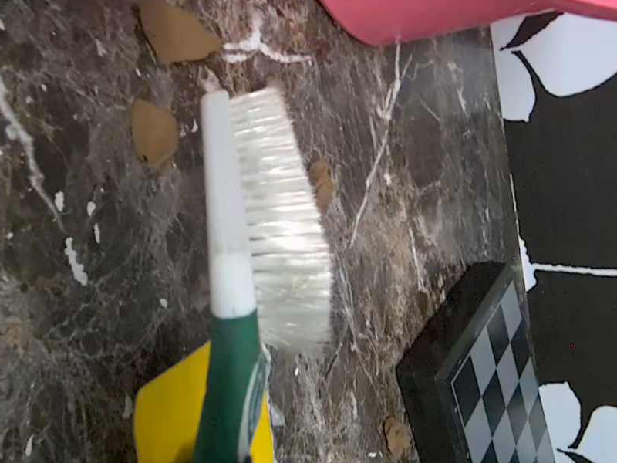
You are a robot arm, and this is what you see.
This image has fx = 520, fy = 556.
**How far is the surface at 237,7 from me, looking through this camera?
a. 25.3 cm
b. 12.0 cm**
a

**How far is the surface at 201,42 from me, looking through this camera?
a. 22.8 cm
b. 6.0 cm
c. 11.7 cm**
a

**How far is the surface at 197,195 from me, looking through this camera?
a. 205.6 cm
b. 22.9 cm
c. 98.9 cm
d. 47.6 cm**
b

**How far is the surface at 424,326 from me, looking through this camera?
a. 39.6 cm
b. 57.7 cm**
a

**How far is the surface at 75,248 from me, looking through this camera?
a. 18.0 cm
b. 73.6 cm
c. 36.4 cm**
a

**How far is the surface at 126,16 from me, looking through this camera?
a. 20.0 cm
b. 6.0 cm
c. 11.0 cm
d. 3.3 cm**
a

